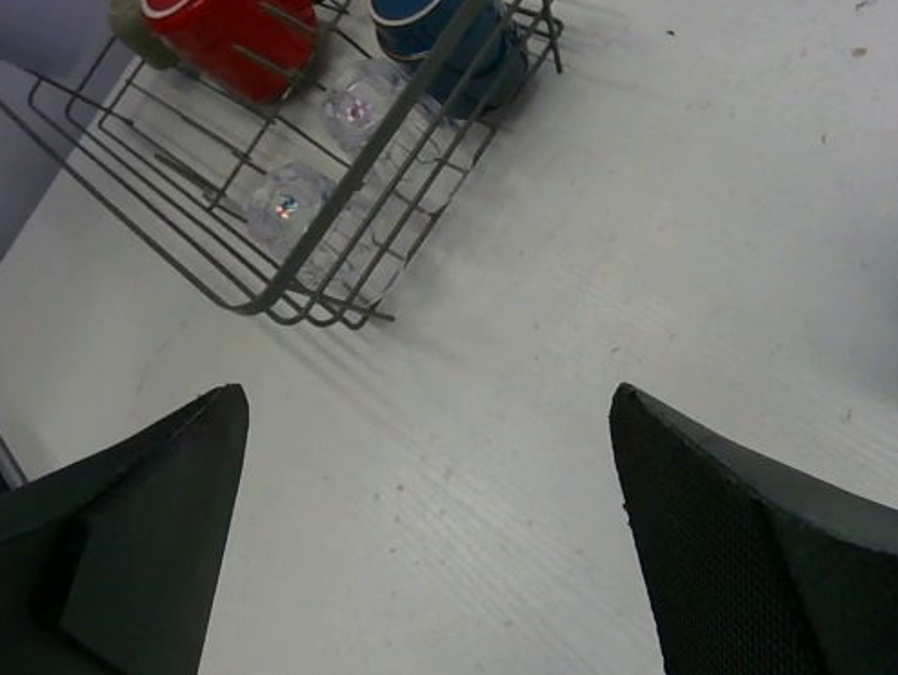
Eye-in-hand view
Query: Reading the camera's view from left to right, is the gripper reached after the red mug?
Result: yes
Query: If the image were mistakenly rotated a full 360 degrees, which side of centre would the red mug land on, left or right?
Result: left
